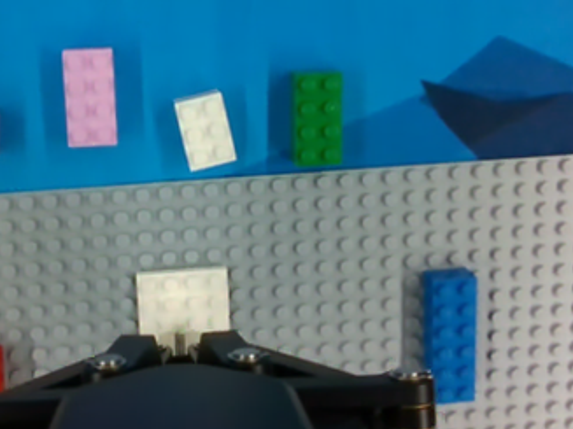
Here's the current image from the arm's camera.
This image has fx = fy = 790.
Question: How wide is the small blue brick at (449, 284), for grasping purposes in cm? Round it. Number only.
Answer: 2

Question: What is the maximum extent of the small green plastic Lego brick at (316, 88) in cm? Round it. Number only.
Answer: 3

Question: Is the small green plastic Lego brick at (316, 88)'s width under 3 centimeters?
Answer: yes

